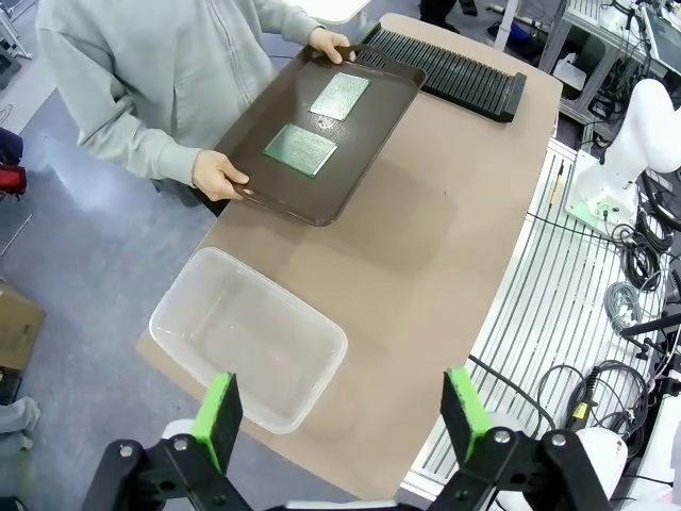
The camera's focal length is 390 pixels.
Tell me the distance from the viewpoint to the PCBs at (300, 149). In centimetres, please. Just the number.
66.9
Find the depth of point (139, 131). In centimetres, please. Just the number.
60.7
At what distance from the camera does point (655, 281) appear? In centimetres, please. Just the number.
83.7
is point (566, 29) more distant from the lens than point (633, 240)
yes
